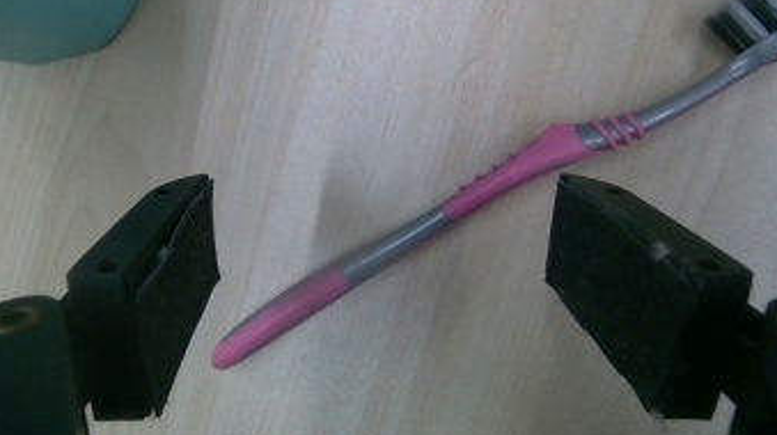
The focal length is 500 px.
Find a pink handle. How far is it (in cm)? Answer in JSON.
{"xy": [555, 149], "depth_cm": 12.3}
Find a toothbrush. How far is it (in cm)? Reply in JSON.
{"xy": [768, 19], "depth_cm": 11.7}
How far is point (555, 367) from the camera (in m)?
0.132
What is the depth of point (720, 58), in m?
0.125
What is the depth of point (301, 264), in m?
0.149
